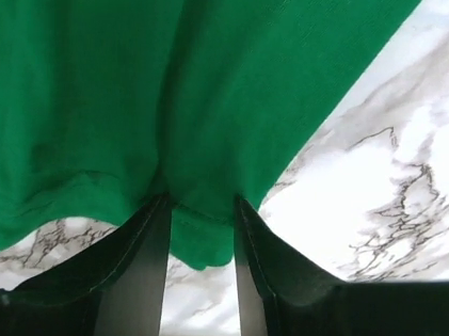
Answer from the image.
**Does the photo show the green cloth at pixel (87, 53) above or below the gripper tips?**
Above

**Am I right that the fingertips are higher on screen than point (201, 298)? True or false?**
True

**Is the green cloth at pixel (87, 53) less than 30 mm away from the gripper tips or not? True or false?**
False

